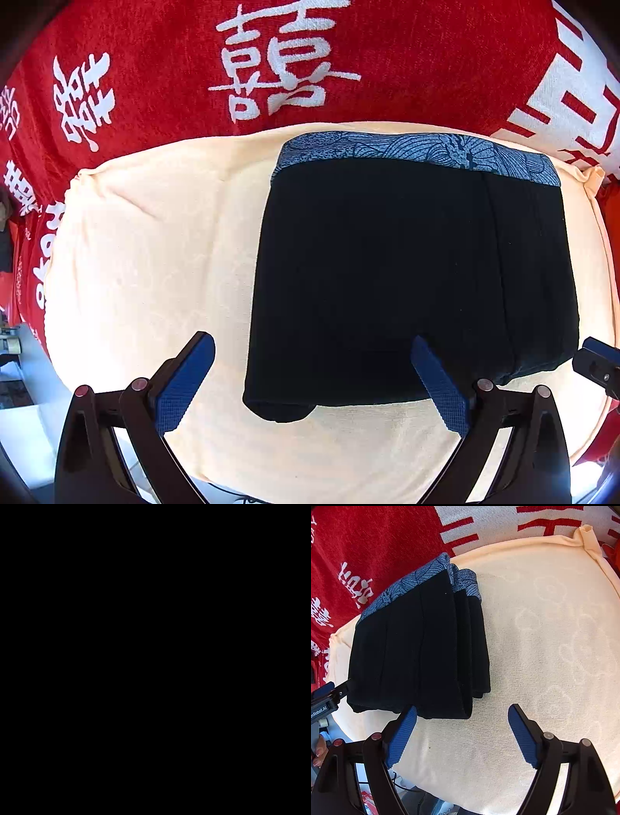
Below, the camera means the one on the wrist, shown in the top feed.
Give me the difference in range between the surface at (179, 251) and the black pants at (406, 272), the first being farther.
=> 128mm.
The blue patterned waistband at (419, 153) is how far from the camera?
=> Its depth is about 149mm.
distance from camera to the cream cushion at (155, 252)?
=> I'd estimate 265mm.
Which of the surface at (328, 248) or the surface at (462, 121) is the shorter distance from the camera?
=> The surface at (328, 248).
